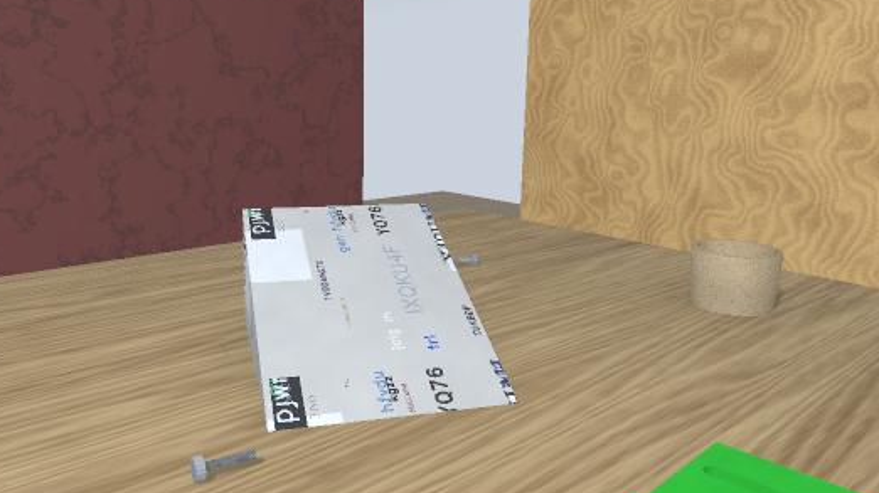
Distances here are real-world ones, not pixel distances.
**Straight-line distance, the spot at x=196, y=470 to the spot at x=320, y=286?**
14.2cm

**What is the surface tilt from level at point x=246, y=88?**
90 deg

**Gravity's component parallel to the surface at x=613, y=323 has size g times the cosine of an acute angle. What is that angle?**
90 deg

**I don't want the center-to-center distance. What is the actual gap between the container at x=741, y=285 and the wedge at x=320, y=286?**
18.3cm

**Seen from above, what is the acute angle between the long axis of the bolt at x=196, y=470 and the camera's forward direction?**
56 deg

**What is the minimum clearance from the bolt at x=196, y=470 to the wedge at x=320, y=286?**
2.7cm

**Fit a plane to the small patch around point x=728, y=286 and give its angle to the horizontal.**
87 deg

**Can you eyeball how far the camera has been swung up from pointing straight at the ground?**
77 deg

